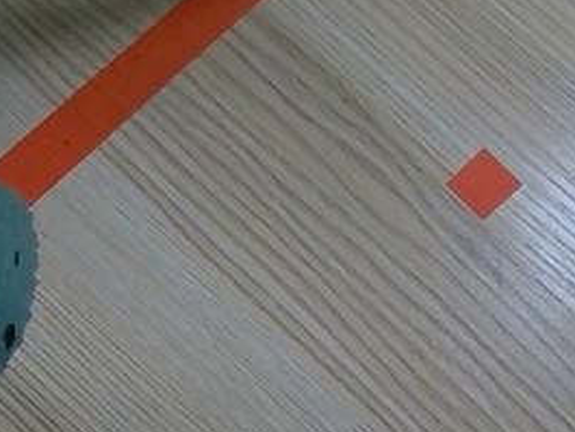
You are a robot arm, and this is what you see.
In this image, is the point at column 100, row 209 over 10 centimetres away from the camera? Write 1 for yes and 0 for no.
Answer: 1
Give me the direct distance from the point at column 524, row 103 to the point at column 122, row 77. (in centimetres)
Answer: 14.5 centimetres
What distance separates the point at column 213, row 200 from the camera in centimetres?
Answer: 30.2 centimetres
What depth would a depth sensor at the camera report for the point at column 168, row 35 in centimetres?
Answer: 31.7 centimetres
